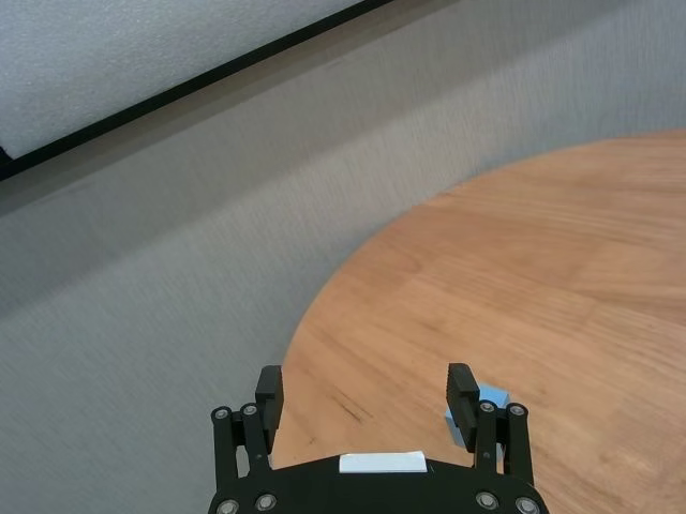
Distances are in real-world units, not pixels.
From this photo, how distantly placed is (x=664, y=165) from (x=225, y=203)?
46.8 centimetres

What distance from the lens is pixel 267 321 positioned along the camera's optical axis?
1.813 ft

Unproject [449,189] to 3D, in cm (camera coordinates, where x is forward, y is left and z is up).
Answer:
(56.7, -15.1, 9.8)

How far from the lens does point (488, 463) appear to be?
0.395 feet

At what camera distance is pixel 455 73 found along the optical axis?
513 millimetres

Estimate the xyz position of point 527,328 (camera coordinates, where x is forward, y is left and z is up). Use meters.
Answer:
(0.327, -0.148, -0.052)

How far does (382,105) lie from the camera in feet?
1.632

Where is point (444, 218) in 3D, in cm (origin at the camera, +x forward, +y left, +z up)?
(51.0, -12.9, 5.1)

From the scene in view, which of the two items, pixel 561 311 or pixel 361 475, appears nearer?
pixel 361 475

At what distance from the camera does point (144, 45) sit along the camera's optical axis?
14.94 inches

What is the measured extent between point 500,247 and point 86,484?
0.597 m

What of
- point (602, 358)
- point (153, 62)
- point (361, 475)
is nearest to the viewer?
point (361, 475)

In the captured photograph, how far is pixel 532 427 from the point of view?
10.28 inches

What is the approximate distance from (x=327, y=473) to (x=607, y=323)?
0.281m

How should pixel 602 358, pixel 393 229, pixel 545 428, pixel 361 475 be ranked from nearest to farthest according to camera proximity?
1. pixel 361 475
2. pixel 545 428
3. pixel 602 358
4. pixel 393 229

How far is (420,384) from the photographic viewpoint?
0.322 meters

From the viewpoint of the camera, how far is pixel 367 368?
1.169 feet

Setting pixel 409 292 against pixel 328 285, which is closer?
pixel 409 292

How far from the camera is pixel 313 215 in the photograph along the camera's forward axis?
0.519 metres

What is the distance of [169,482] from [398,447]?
46.0cm

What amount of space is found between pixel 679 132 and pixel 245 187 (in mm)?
493

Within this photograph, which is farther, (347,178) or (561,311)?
(347,178)

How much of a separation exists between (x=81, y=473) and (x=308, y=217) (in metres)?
0.444
